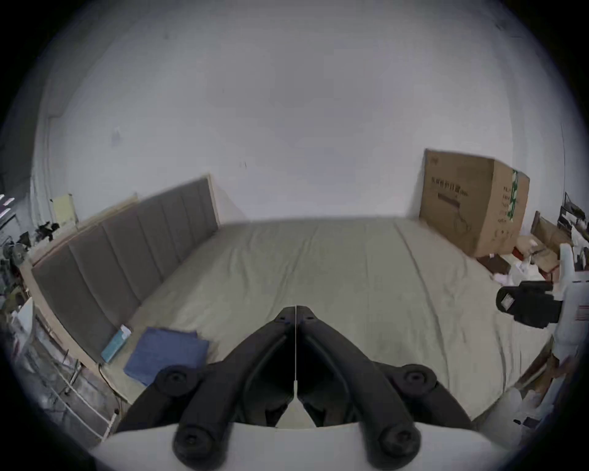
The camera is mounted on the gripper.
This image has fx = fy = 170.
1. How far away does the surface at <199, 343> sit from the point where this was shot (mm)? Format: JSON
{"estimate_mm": 369}
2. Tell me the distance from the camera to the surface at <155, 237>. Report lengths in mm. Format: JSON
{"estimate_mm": 601}
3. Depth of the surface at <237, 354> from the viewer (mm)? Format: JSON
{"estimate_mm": 60}
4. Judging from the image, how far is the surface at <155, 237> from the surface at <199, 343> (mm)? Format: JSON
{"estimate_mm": 504}
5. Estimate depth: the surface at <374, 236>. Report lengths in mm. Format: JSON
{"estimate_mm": 855}
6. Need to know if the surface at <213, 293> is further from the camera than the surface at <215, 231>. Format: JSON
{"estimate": false}
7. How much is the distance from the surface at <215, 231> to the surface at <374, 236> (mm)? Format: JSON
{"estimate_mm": 989}
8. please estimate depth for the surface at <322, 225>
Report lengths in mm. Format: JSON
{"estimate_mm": 1034}
